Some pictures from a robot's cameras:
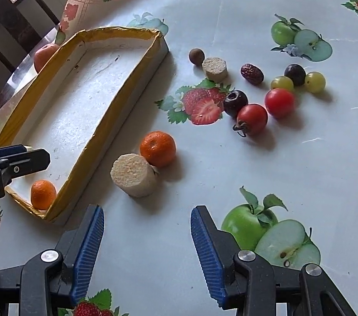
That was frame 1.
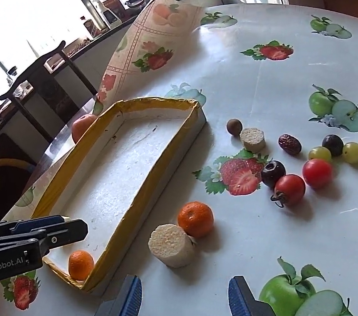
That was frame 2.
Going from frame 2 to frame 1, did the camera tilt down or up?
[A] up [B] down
B
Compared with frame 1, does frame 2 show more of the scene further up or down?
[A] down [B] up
B
